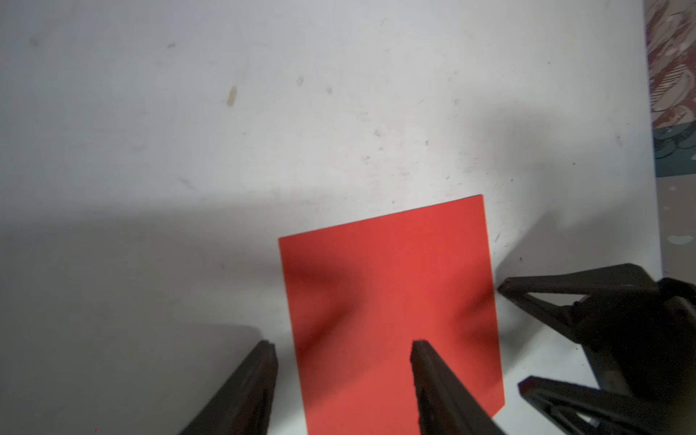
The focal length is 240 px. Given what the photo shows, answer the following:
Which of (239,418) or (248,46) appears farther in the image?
(248,46)

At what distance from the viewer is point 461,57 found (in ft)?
0.524

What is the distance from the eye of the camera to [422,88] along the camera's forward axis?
141mm

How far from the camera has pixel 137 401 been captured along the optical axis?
0.078 meters

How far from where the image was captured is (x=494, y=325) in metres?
0.174

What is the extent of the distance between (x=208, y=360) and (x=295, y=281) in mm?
39

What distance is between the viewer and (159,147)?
8.1 cm

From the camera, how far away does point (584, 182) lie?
0.848ft

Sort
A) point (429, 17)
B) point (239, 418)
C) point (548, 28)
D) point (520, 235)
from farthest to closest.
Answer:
point (548, 28)
point (520, 235)
point (429, 17)
point (239, 418)

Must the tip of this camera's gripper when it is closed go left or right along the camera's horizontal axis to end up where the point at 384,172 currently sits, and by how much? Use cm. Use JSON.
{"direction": "right", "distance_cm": 2.1}

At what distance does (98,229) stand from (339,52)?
11.2 cm

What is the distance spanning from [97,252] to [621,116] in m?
0.547

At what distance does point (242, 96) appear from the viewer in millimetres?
94

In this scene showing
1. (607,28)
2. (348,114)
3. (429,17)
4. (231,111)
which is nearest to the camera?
(231,111)

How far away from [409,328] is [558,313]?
0.346ft

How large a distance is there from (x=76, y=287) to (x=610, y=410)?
0.238 metres

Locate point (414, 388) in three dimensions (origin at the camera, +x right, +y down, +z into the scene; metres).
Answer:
(0.039, 0.091, 0.135)

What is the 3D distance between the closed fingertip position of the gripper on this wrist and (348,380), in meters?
0.031

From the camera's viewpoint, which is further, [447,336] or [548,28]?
[548,28]

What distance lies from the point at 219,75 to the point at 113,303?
0.261ft

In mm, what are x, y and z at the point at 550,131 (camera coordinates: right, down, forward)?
(188, -70, 222)

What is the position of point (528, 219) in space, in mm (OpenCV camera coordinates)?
(150, 5, 198)

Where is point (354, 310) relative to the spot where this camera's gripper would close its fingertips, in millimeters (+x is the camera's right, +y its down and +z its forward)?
(5, -6, 23)

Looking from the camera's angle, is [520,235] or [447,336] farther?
[520,235]

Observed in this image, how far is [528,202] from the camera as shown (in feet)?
0.651

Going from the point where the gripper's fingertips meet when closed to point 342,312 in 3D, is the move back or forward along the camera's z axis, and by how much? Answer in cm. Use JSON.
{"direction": "forward", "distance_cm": 1.9}

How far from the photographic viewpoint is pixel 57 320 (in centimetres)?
7.0
